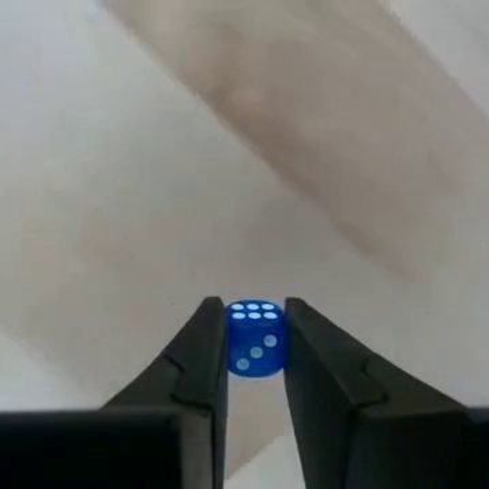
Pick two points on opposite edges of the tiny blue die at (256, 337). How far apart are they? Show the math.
True size ≈ 1.8 cm
Edges: (256, 300), (256, 377)
Size in pixels = 377 − 300 = 77 px
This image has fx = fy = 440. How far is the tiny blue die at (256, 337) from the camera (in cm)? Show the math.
Depth = focal length × true size / size in pixels = 440 × 1.8 / 77 = 10.3 cm
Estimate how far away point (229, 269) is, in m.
0.130
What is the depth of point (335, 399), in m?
0.068
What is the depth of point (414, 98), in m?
0.115
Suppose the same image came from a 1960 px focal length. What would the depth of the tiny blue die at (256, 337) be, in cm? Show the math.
Depth = focal length × true size / size in pixels = 1960 × 1.8 / 77 = 45.8 cm
